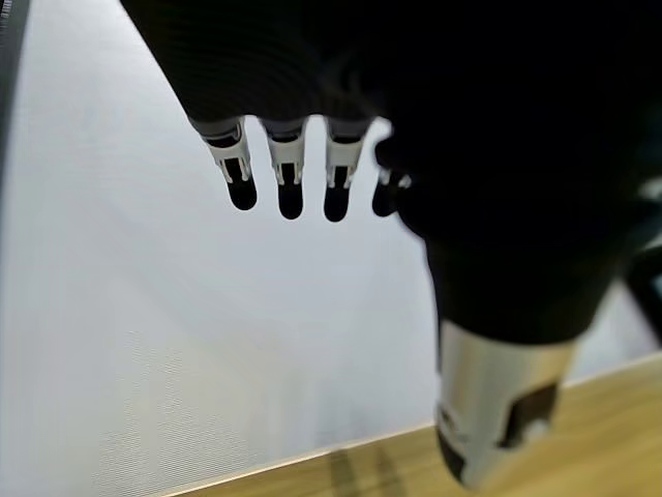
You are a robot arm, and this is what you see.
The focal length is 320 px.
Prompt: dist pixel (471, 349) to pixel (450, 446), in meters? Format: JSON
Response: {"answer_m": 0.029}

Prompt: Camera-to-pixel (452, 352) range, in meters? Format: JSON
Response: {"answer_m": 0.064}

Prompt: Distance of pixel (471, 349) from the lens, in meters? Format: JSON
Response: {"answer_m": 0.061}

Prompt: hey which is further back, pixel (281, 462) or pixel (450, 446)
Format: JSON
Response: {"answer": "pixel (281, 462)"}

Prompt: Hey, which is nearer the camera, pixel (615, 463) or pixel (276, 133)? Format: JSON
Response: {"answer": "pixel (276, 133)"}

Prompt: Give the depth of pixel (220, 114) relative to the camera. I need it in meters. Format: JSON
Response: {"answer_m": 0.078}

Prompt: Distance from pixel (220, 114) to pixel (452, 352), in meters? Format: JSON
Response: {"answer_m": 0.075}

